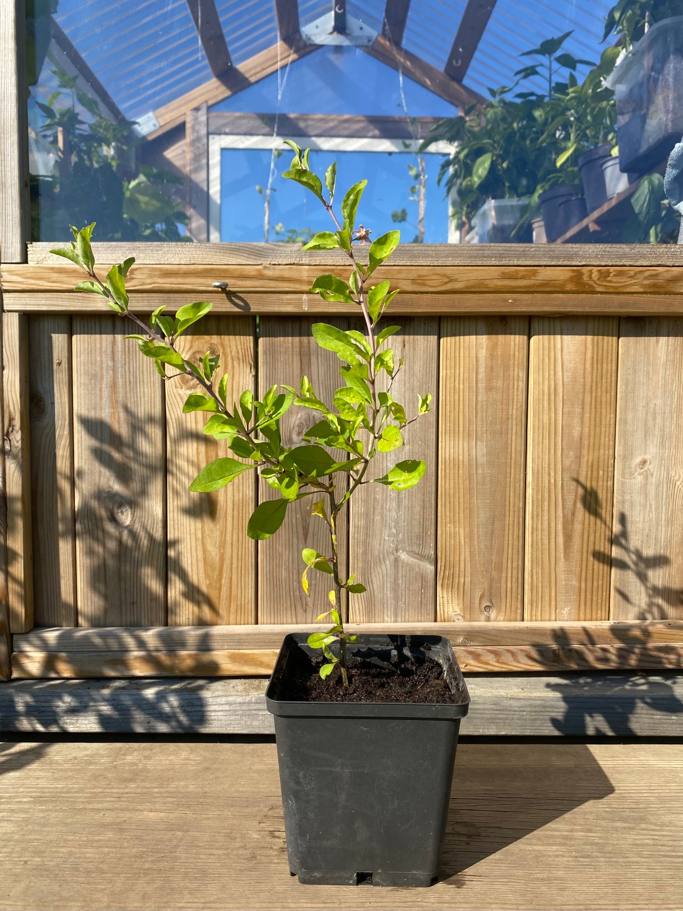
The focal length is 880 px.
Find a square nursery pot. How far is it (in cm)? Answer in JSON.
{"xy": [366, 771], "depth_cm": 66.2}
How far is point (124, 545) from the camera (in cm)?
89.4
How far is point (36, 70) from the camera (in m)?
0.878
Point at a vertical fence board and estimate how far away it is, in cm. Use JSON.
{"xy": [217, 513], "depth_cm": 89.1}
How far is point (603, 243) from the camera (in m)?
0.895
